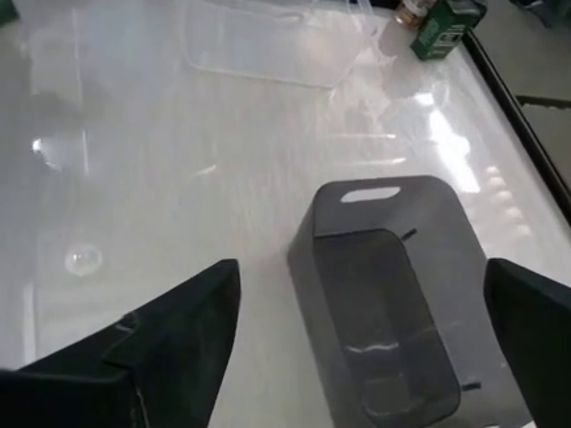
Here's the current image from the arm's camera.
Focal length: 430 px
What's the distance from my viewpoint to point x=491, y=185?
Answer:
50.4 centimeters
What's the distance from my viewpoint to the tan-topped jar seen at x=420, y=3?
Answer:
56.9 centimeters
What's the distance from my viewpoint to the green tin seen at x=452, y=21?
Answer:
53.5 centimeters
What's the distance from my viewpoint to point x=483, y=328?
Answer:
32.3 centimeters
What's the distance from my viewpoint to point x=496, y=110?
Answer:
58.5 centimeters
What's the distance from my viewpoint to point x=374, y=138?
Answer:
47.4 centimeters
